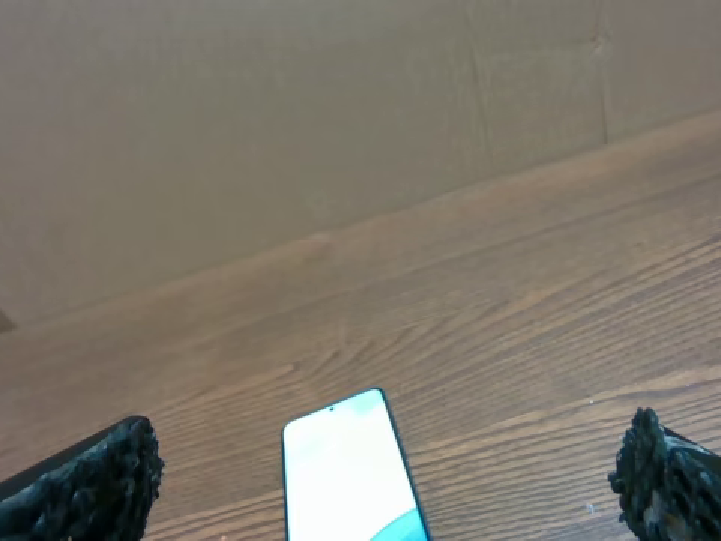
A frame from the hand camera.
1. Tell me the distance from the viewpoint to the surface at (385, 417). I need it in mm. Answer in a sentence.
The surface at (385, 417) appears at a camera distance of 314 millimetres.
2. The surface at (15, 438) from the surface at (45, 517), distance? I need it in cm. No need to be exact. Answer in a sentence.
Going straight from the surface at (15, 438) to the surface at (45, 517) covers 48 centimetres.
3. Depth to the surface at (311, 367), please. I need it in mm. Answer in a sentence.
The surface at (311, 367) is at a depth of 400 millimetres.
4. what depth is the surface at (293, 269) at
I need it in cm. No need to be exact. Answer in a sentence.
The surface at (293, 269) has a depth from the camera of 56 centimetres.
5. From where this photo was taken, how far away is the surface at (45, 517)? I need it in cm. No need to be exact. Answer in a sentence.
Along the camera's viewing axis, the surface at (45, 517) is 7 centimetres out.
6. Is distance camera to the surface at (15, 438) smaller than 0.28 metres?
No
